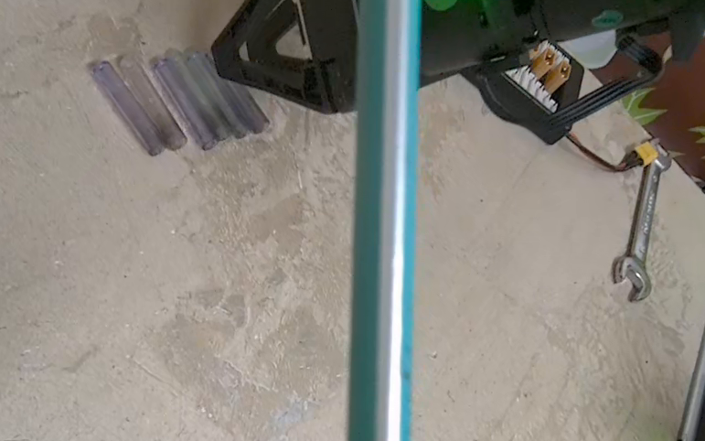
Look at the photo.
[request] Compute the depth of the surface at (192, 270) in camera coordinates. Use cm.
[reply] ~29 cm
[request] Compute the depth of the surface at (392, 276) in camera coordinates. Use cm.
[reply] ~6 cm
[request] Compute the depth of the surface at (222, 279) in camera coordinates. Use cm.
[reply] ~30 cm
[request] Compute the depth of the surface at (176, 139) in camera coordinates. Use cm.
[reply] ~32 cm
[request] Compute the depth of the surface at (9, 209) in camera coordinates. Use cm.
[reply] ~27 cm
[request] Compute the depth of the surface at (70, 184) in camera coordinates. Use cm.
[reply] ~28 cm
